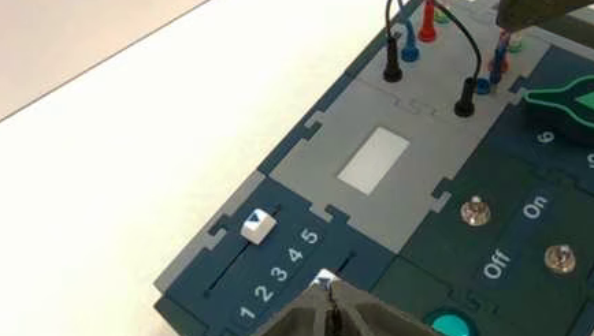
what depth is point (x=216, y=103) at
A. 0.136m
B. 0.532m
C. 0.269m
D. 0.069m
B. 0.532m
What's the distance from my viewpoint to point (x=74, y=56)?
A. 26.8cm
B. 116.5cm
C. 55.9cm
C. 55.9cm
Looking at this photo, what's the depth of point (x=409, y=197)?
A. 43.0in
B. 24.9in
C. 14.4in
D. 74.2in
C. 14.4in
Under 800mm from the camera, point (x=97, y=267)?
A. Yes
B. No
A. Yes
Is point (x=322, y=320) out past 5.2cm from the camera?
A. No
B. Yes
B. Yes
